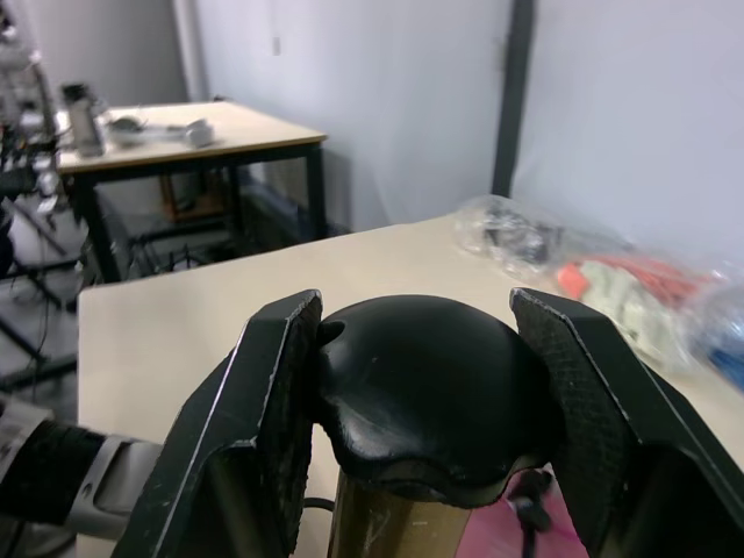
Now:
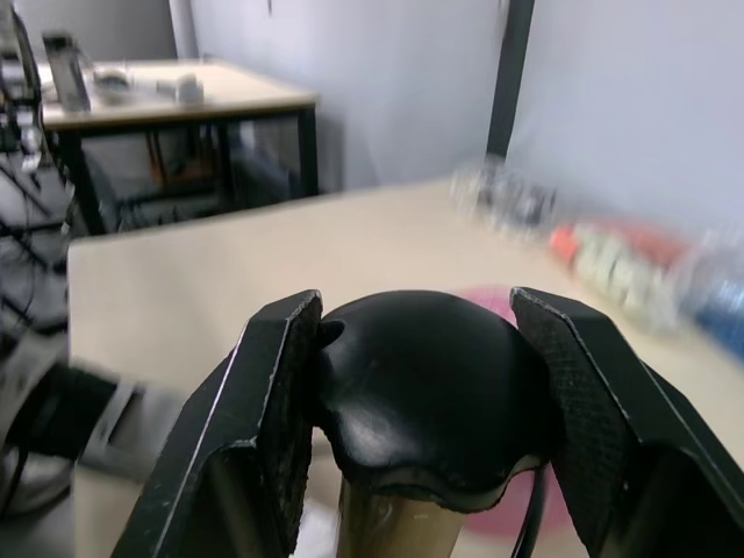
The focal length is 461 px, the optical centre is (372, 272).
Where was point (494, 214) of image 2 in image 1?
[500, 252]
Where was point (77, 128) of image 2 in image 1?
[91, 170]
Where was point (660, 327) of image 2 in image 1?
[675, 366]
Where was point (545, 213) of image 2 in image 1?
[552, 250]
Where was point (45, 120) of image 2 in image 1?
[62, 164]
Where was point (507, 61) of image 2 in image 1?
[509, 98]
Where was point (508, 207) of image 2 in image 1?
[514, 244]
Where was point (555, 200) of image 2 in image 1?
[561, 237]
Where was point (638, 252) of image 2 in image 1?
[648, 289]
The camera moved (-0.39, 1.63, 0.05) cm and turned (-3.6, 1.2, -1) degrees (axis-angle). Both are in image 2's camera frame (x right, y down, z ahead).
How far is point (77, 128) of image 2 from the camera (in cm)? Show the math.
Match in image 1: (91, 170)
Lens distortion: small
Without the rotation = (91, 170) rotated by (3.6, -1.2, 1) degrees = (75, 132)
Disparity in y = 132 − 128 = 4 px, too small to triangulate
Estimated depth ≈ 115.9 cm
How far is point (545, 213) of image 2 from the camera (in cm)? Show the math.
Match in image 1: (552, 250)
Lens distortion: small
Without the rotation = (552, 250) rotated by (3.6, -1.2, 1) degrees = (542, 224)
Disparity in y = 224 − 213 = 11 px
Pixels from centre = 224 − 272 = -48 px
Depth = (focal length × move down − pixels from centre × move ahead) / disparity = (461 × 1.63 − (-48) × 0.05) / 11 = (751.43 − (-2.4)) / 11 = 753.83 / 11 = 68.5 cm
